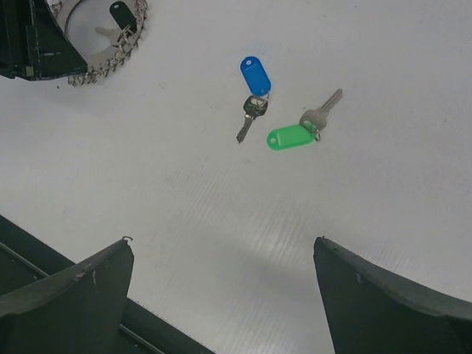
Let's figure out how wide the blue-tagged key is. Tell me briefly.

Around 0.022 meters across.

Quick one: is the green tag under 0.01 meters wide? (Y/N)

N.

How long is the green tag in reality? Answer in a sentence.

It's about 0.043 meters long.

